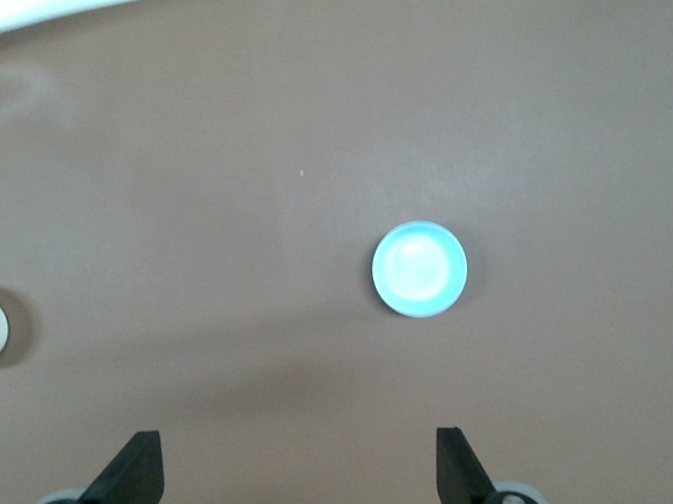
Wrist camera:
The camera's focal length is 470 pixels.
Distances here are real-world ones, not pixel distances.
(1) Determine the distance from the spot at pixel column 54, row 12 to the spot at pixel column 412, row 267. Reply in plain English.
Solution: Around 24.0 in.
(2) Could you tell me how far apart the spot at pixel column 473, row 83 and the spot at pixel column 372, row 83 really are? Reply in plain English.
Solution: Approximately 5.3 in.
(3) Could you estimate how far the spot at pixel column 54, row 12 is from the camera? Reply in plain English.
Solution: Approximately 25.6 in.
